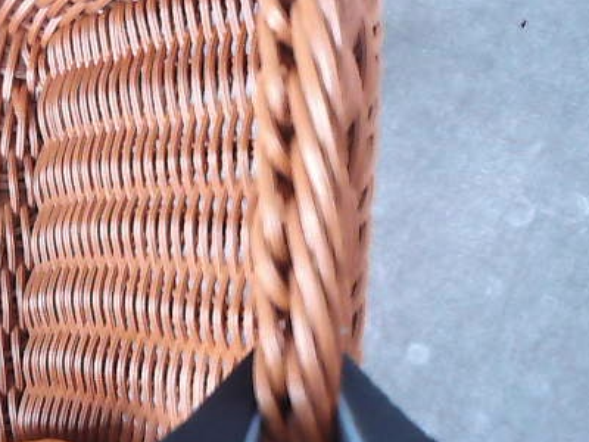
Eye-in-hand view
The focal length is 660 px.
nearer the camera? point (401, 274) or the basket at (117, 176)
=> the basket at (117, 176)
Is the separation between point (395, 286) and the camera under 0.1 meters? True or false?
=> false
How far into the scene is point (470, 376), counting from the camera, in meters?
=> 0.307 meters
